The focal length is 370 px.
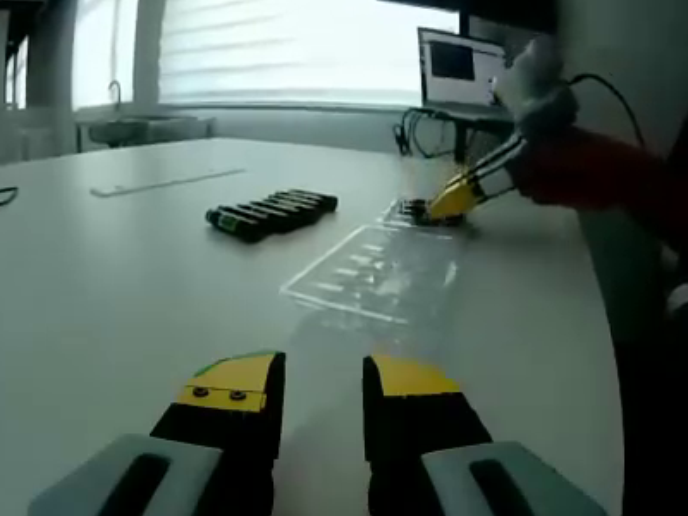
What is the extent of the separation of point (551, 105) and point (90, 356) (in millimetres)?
389

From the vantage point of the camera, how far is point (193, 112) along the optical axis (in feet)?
6.40

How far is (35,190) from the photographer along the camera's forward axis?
0.49 meters

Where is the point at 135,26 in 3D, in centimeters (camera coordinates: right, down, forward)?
(-167.0, -180.3, 209.0)

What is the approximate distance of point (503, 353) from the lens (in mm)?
177

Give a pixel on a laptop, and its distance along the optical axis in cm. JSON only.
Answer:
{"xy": [460, 67], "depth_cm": 94.9}

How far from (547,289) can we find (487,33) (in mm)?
1157

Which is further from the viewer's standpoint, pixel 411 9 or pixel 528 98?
pixel 411 9

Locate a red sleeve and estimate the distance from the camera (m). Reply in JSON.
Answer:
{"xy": [611, 172], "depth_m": 0.269}

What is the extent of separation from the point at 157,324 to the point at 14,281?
147 mm

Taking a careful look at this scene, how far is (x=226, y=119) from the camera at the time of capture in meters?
1.86

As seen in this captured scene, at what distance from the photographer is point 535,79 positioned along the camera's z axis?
0.27m

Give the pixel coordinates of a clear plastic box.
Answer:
(374, 267)

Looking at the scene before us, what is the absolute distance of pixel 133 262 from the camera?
262mm

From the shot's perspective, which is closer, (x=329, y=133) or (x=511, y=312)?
(x=511, y=312)

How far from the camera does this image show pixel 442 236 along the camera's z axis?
37.2cm

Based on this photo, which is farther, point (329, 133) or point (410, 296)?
point (329, 133)

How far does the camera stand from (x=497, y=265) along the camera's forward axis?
29.8 cm

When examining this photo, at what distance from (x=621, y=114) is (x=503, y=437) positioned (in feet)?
4.06

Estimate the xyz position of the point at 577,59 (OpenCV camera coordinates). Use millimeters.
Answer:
(805, -622, 889)
